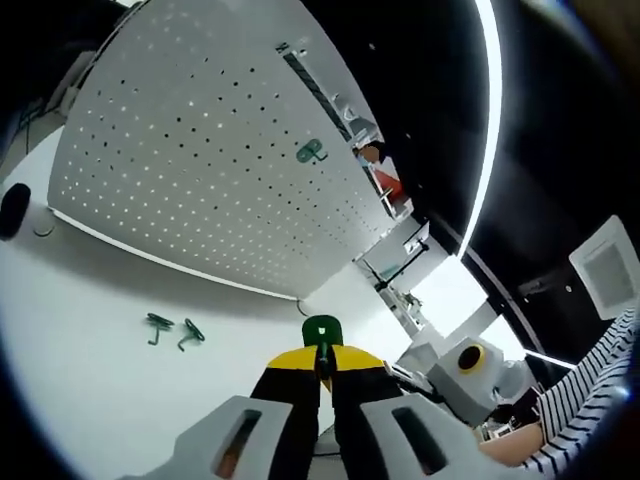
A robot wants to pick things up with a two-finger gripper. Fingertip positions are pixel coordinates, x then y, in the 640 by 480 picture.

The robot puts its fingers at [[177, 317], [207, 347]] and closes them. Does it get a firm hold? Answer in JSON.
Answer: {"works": true}

